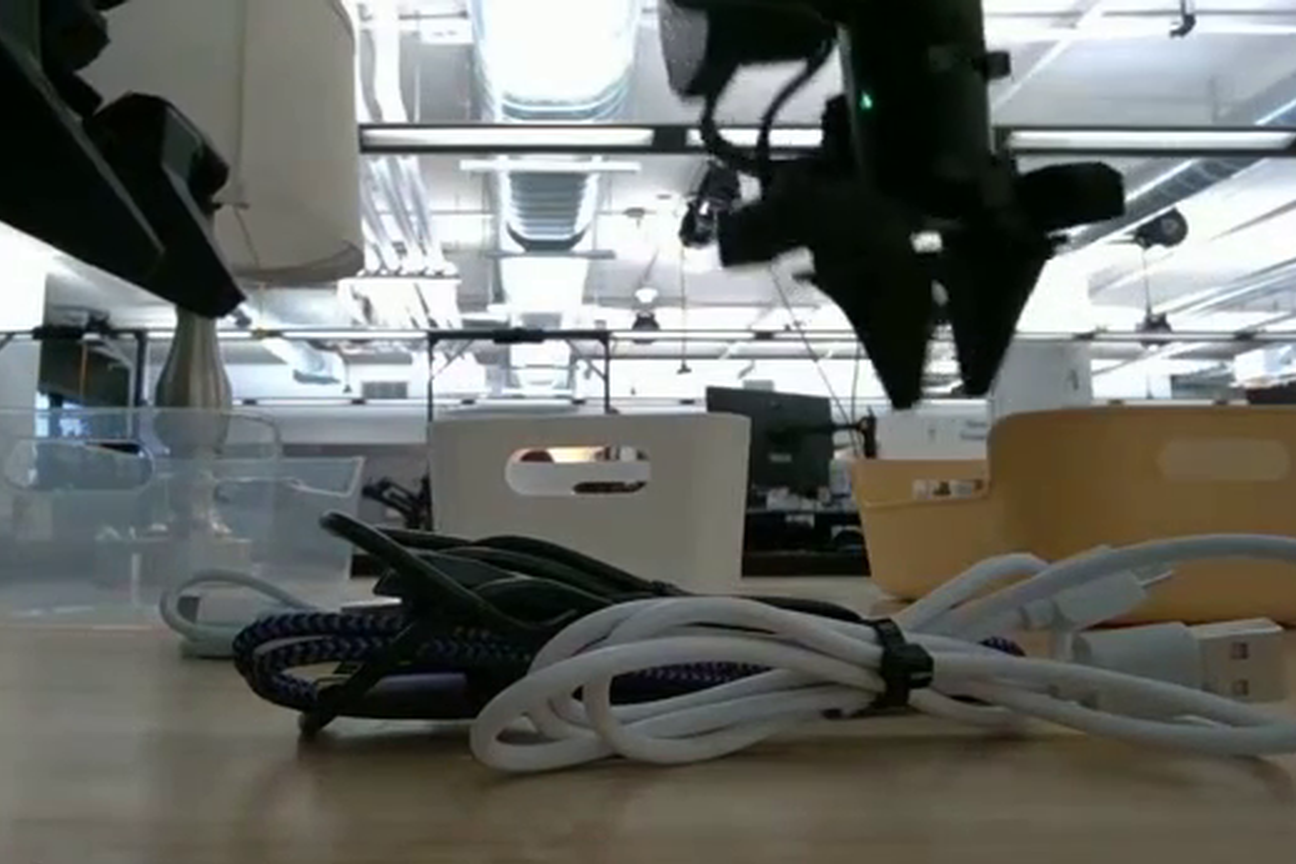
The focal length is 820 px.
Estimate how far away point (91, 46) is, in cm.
25.5
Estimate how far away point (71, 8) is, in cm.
24.9
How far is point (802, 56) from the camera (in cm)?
34.1
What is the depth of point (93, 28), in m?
0.251
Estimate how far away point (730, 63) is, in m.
0.337
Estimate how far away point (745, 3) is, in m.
0.315
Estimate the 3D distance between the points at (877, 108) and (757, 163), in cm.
6.3
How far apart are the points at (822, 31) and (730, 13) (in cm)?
4.2
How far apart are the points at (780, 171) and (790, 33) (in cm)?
7.0
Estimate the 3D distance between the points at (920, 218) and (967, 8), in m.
0.081
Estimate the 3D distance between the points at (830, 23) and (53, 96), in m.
0.294
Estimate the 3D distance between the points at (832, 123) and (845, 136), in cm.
1.0
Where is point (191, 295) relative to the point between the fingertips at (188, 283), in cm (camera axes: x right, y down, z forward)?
-0.9, -0.1, 2.3
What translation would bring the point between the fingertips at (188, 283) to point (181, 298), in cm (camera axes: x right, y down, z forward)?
-1.2, 0.0, 2.3
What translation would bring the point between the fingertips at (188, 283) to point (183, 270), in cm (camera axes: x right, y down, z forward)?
-1.2, -0.9, 2.4
